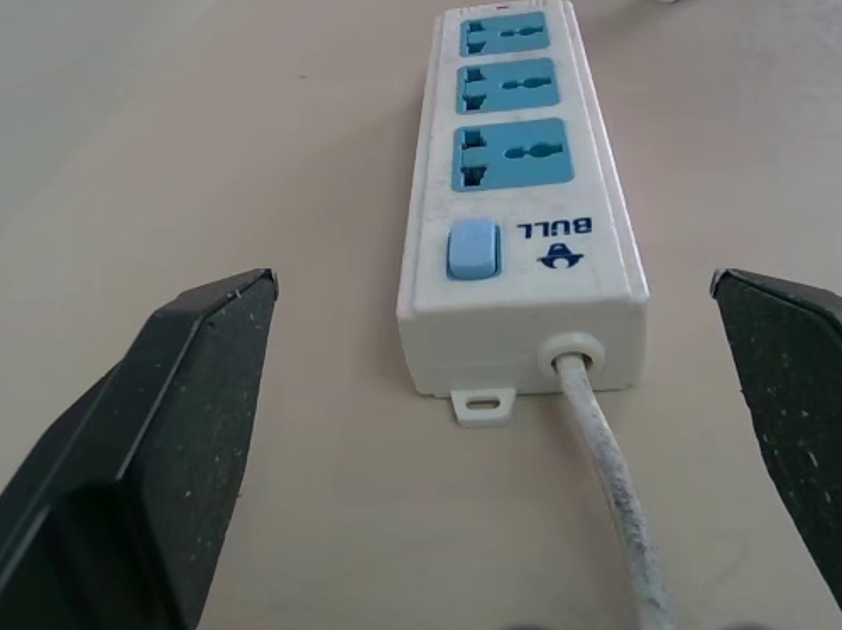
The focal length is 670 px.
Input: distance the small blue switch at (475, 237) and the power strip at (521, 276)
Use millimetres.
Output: About 14 mm.
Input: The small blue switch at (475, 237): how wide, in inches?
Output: 0.4 in or so.
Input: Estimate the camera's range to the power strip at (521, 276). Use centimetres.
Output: 14.0 cm from the camera.
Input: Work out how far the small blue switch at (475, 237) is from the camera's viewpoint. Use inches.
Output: Looks like 5.8 in.
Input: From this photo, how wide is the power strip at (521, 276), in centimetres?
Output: 5.2 cm or so.
